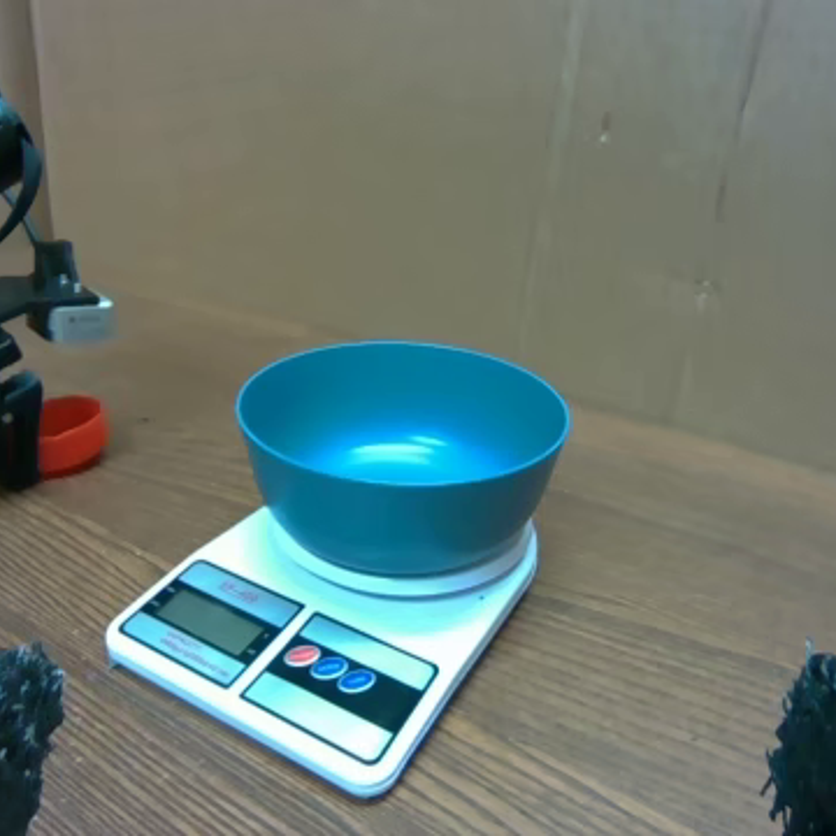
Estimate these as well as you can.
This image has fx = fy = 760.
<question>Which way should I slide the picture under the crop box to centre the display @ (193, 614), right or left?</question>
<answer>right</answer>
<question>Counting pixel columns from the left edge, does the display come after the middle column?</question>
<answer>no</answer>
